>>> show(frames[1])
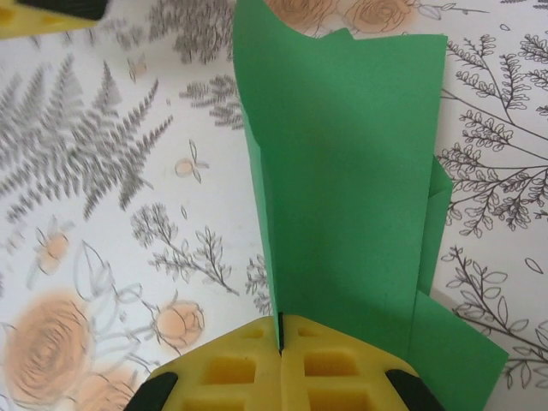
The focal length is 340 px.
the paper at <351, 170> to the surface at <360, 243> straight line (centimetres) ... 2.6
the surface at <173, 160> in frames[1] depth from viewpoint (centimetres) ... 15.1
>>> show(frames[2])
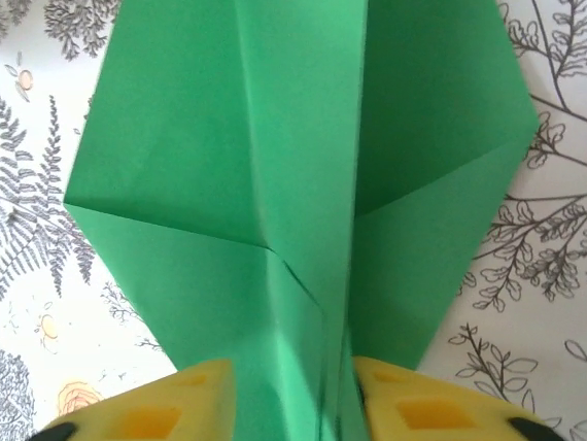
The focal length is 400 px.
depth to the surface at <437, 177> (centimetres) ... 9.2
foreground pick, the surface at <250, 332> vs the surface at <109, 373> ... surface at <250, 332>
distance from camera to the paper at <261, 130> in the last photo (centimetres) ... 10.4
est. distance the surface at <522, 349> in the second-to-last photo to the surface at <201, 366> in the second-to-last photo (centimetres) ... 9.0
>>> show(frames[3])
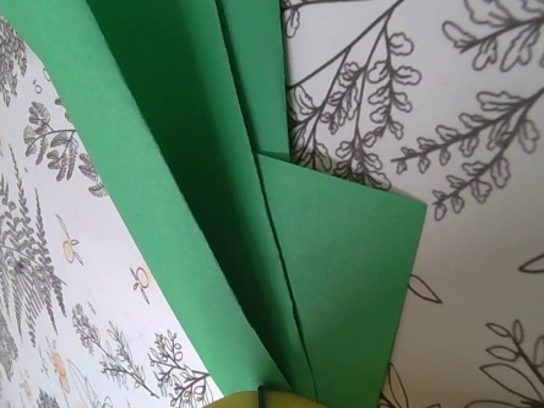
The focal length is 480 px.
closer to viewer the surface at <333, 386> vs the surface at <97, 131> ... surface at <333, 386>
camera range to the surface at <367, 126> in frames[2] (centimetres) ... 9.4
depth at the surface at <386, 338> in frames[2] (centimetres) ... 10.1
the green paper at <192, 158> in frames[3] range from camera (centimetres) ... 8.5
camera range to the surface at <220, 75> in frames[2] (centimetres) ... 10.4
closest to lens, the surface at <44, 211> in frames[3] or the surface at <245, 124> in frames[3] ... surface at <245, 124> in frames[3]
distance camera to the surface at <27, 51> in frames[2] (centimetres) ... 14.9
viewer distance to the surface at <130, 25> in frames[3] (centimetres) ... 8.4
